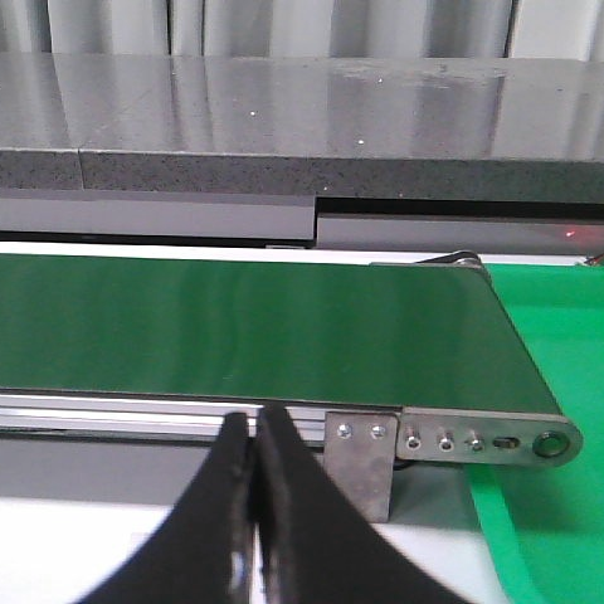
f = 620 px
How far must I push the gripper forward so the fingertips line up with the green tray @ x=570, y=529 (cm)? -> Still 14.9 cm.
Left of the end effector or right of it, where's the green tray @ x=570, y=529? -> Looks like right.
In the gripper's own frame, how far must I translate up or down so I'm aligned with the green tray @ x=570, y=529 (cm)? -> You'd move 14.7 cm down.
